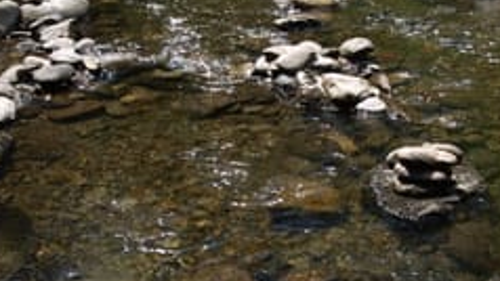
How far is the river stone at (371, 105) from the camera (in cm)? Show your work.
Endpoints: (354, 107), (389, 107)
True size ≈ 26.8 cm
Size in the image = 389 − 354 = 35 px
Focal length ≈ 790 px
Depth = focal length × true size ÷ size in the image = 790 × 26.8 ÷ 35 = 604.9 cm
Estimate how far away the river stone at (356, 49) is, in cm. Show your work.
Endpoints: (338, 49), (374, 47)
True size ≈ 33.6 cm
Size in the image = √((374 − 338)² + (49 − 47)²) = 36 px
Depth = focal length × true size ÷ size in the image = 790 × 33.6 ÷ 36 = 737.3 cm
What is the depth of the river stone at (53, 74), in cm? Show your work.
Endpoints: (31, 76), (74, 72)
True size ≈ 36.8 cm
Size in the image = √((74 − 31)² + (76 − 72)²) = 43 px
Depth = focal length × true size ÷ size in the image = 790 × 36.8 ÷ 43 = 676.1 cm
